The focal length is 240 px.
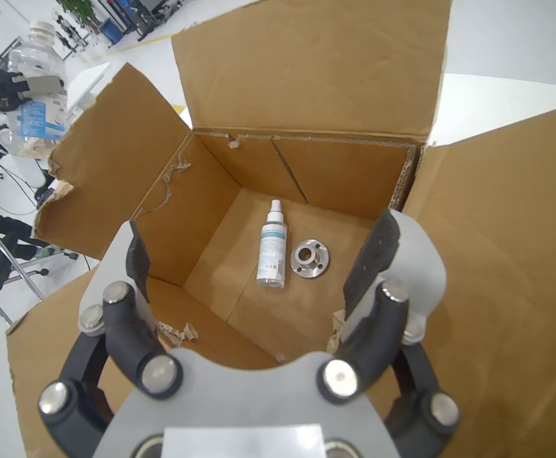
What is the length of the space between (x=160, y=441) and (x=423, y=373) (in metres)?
0.075

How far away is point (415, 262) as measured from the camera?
86 millimetres

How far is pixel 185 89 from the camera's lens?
12.07 inches

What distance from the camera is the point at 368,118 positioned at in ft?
0.654

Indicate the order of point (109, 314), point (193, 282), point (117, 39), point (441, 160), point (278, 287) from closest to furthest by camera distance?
1. point (109, 314)
2. point (441, 160)
3. point (278, 287)
4. point (193, 282)
5. point (117, 39)

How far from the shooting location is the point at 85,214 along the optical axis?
0.860 feet

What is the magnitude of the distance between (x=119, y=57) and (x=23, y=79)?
5.547 m

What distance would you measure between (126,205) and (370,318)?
1.058 ft

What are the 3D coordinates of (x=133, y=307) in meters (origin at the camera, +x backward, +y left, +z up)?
(-0.076, 0.049, -0.027)

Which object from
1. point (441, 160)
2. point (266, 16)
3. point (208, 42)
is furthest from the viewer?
point (208, 42)

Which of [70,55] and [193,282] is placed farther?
[70,55]

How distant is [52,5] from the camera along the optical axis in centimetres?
358.9

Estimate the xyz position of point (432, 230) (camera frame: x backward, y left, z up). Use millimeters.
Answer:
(-147, -90, -1)

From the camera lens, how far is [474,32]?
3.772 feet

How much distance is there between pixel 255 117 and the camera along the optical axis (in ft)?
0.872

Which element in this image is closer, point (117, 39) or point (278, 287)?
point (278, 287)

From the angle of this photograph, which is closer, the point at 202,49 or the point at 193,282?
the point at 202,49

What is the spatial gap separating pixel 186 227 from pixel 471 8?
1.951 metres

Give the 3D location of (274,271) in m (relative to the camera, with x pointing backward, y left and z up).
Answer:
(-0.331, 0.009, -0.058)

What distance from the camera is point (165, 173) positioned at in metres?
0.324

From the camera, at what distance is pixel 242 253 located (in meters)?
0.401

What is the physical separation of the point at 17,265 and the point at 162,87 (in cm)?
220.5

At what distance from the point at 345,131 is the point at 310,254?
18.9 cm
